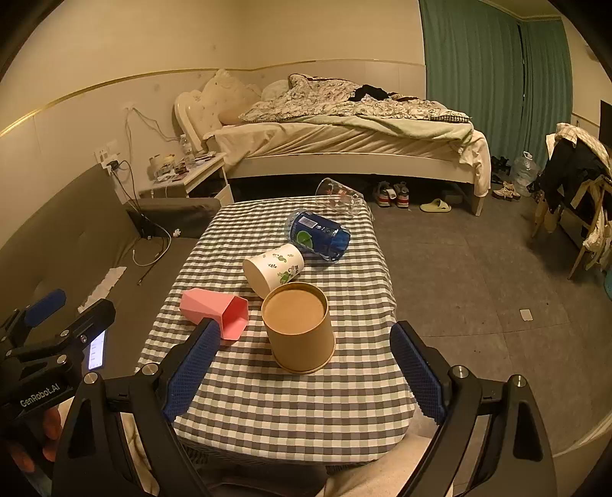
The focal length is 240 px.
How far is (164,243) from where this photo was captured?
0.897 m

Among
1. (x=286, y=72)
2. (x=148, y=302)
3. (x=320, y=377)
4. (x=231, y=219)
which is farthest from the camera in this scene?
(x=286, y=72)

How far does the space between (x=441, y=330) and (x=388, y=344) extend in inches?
27.88

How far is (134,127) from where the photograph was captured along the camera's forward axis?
94.5 cm

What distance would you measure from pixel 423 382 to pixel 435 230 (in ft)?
4.777

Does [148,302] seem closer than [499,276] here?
Yes

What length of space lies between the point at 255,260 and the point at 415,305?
2.704 feet

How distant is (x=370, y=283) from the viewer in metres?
0.374

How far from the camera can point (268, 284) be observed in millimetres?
332

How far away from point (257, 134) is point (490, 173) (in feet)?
5.217

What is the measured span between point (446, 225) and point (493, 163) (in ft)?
6.721

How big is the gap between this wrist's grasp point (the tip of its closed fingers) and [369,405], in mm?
184

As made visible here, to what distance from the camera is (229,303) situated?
294 mm

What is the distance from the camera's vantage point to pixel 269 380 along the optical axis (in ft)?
0.878

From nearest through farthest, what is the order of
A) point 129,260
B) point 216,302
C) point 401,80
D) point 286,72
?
point 216,302, point 129,260, point 401,80, point 286,72

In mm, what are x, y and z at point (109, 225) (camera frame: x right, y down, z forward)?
(-899, -144, 798)

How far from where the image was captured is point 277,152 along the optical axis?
1.408 m

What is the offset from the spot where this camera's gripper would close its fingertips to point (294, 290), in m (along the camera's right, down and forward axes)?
(-0.015, 0.004, 0.148)

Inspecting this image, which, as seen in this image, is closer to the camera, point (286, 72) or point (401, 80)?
point (401, 80)

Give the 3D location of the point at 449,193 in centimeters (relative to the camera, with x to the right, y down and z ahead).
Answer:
(109.5, -48.5, 151.5)

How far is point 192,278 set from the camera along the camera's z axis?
42.1cm

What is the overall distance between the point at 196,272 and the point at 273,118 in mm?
1324

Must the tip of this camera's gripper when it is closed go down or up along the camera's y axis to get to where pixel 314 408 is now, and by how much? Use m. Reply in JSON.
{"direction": "down", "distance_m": 0.140}

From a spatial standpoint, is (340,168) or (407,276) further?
(340,168)

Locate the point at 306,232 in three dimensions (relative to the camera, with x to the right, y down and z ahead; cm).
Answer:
(0.1, -4.3, 41.0)

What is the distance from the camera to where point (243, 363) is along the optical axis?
0.943ft

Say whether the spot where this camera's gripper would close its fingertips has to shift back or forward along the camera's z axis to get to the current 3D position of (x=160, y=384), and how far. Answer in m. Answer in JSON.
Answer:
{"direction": "back", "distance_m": 0.072}
